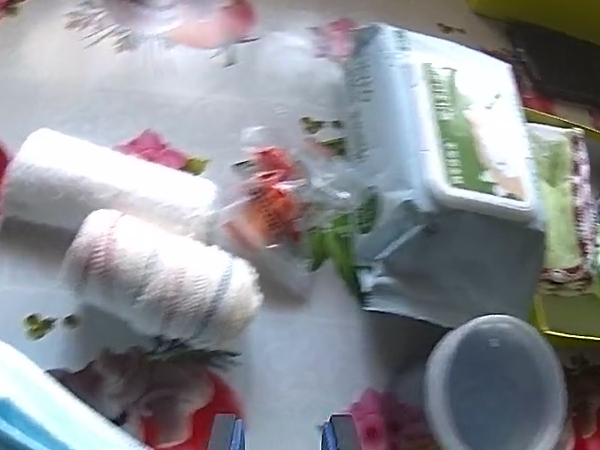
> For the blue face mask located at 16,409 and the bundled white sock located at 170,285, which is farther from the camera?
The bundled white sock, I'd say.
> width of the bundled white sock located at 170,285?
Close to 4.3 centimeters.
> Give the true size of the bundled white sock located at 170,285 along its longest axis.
I make the bundled white sock located at 170,285 about 8.2 centimeters.
